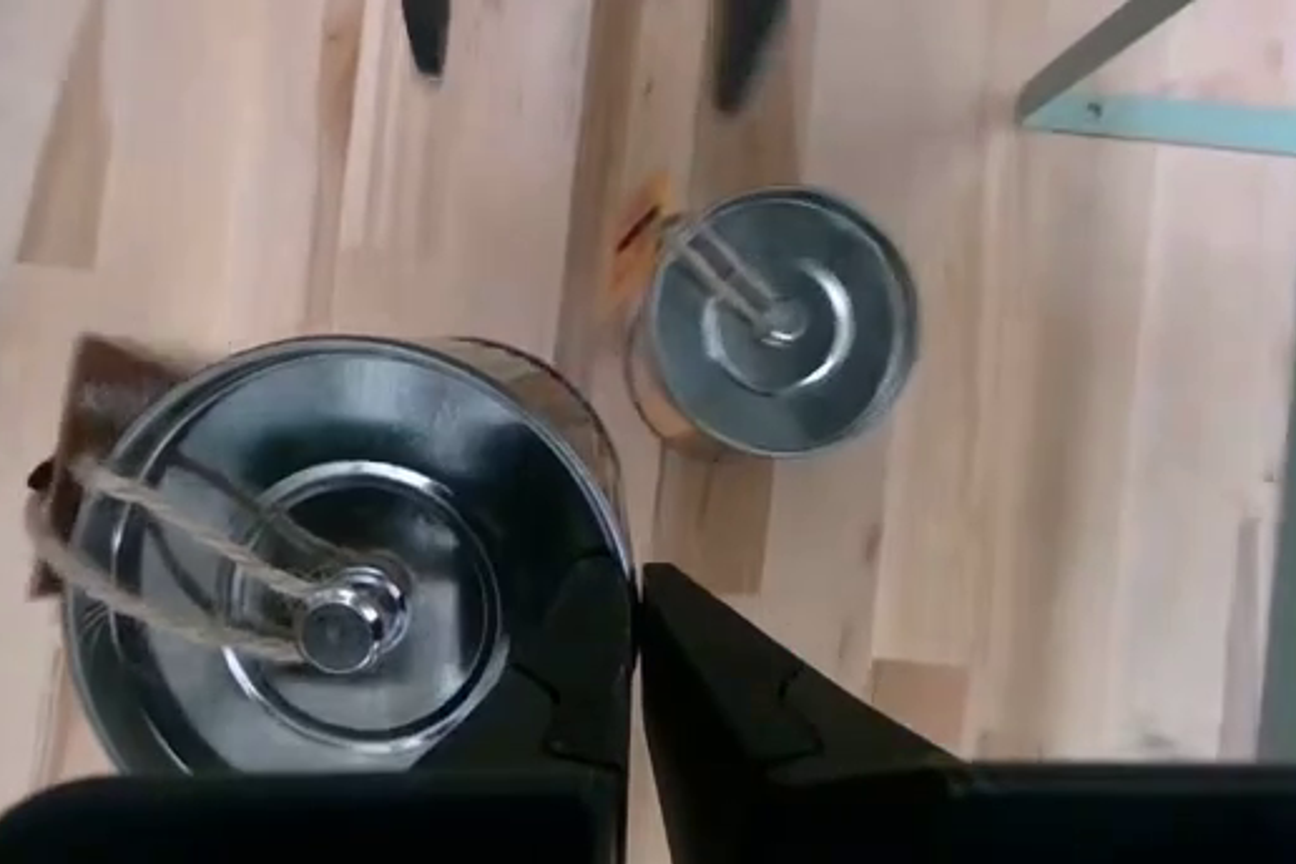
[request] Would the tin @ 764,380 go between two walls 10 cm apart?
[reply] yes
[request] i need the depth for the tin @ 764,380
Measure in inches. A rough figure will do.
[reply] around 9 in
